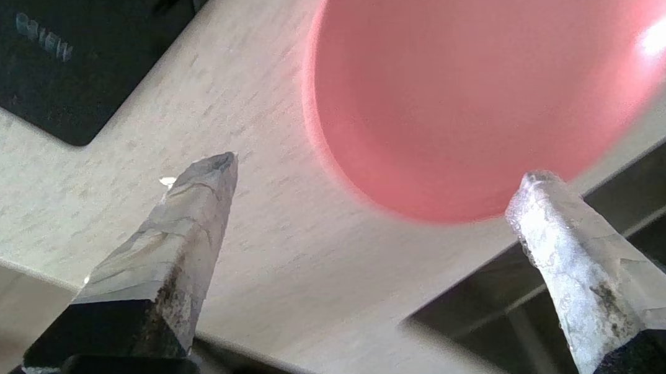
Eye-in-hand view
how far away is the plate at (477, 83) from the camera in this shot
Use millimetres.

The camera is 237 mm from the plate at (477, 83).

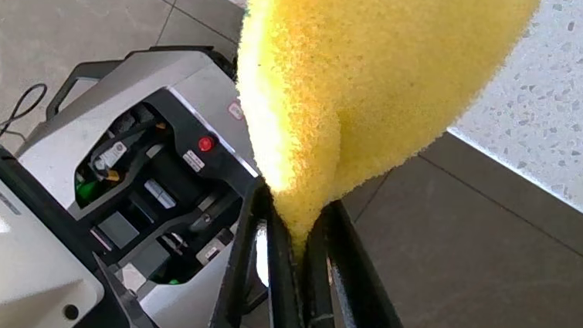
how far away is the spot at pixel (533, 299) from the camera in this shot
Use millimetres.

The camera is 1117 mm from the spot at pixel (533, 299).

